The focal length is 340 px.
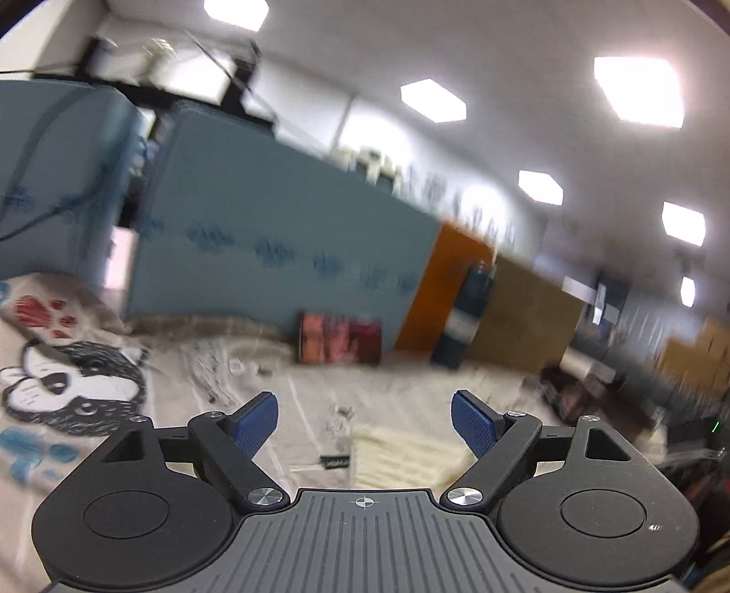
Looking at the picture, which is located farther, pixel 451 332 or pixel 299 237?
pixel 451 332

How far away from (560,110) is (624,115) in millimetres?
577

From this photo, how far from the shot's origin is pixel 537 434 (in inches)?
3.21

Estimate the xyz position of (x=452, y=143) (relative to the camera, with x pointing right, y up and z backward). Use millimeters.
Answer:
(1084, 2126, -3867)

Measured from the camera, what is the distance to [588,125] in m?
2.09

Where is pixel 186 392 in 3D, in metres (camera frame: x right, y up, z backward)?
(-0.162, -0.073, -0.271)

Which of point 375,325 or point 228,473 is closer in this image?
point 228,473

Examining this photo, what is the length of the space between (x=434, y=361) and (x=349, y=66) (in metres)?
3.21

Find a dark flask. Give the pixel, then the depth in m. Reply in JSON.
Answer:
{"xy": [461, 319], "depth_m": 0.623}

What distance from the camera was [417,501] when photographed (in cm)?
6.2

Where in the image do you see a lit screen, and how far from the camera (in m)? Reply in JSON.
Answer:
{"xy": [340, 338], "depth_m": 0.484}

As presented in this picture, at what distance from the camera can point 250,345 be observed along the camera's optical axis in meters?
0.38

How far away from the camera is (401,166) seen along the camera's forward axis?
12.398 ft

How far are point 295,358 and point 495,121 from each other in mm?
3402

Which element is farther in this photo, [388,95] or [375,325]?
[388,95]

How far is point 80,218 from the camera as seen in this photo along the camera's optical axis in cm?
28.6

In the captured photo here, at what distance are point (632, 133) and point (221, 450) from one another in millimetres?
3127

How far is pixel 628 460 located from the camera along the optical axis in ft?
0.21

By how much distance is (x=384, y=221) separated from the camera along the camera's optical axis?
473 millimetres
